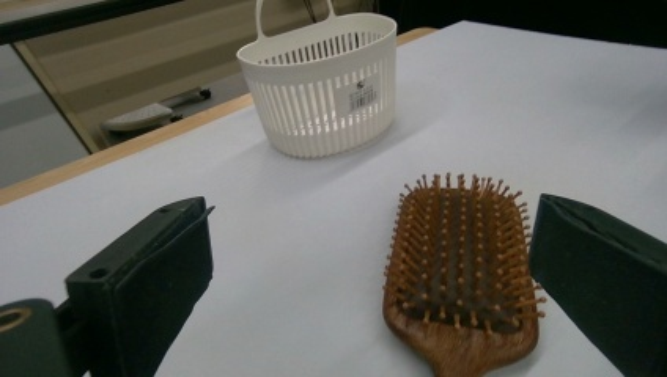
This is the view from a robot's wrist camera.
Q: How far off is pixel [409, 214] from whoever took this picture?
A: 24.1 centimetres
Q: Where along the depth axis is pixel [101, 162], counting from the camera?
A: 46.0 centimetres
Q: Measure how far pixel [101, 162] and pixel [164, 247] are from each other.
A: 48.3 centimetres
